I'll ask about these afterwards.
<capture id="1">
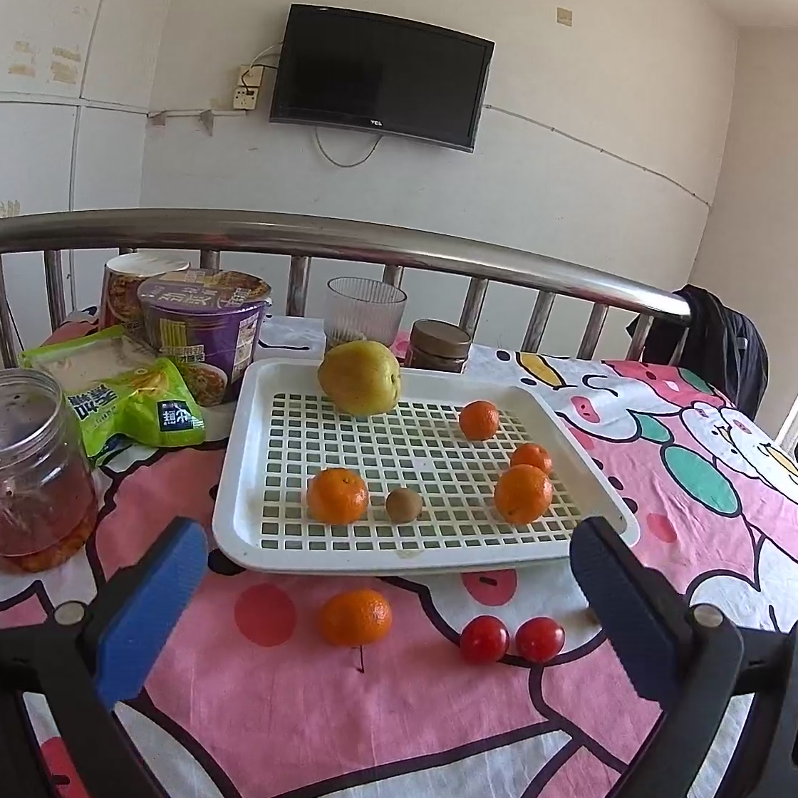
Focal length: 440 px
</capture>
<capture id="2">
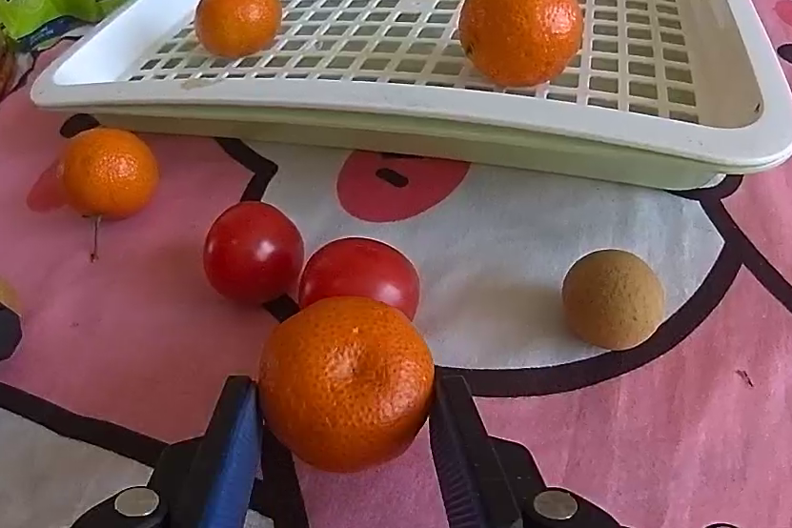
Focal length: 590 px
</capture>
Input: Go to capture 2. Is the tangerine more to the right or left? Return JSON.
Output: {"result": "left"}
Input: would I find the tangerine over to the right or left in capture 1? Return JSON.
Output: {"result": "right"}
